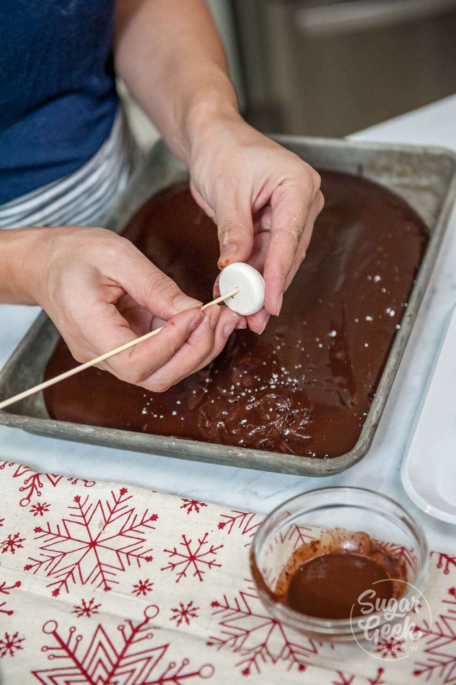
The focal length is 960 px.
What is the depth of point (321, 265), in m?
0.82
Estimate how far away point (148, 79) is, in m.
0.90
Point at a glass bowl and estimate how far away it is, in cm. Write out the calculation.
Position in the image: (349, 531)
Opposite edges: (250, 565), (424, 536)
Span in pixels = √((424 - 250)² + (565 - 536)²) = 176 px
Actual span ≈ 11.3 cm
Depth = focal length × actual span / span in pixels = 960 × 11.3 / 176 = 61.6 cm
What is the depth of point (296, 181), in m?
0.73
